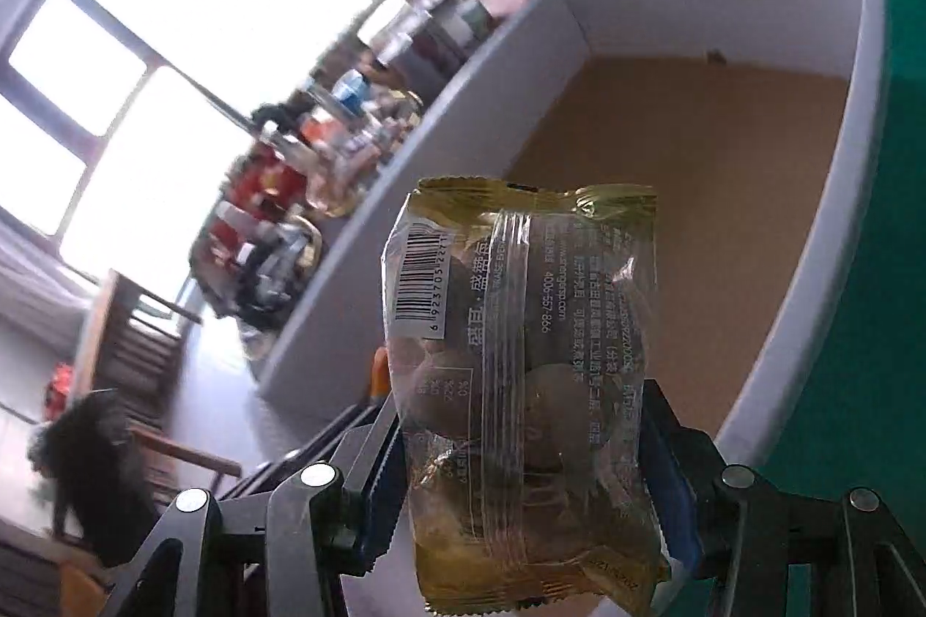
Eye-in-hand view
Prompt: Teleop here, how wide is the gold packet at (522,395) so I can set the jaws? Give it in meters.
Response: 0.050 meters.

Prompt: Depth estimate for the gold packet at (522,395), please. Give it in meters.
Response: 0.085 meters.

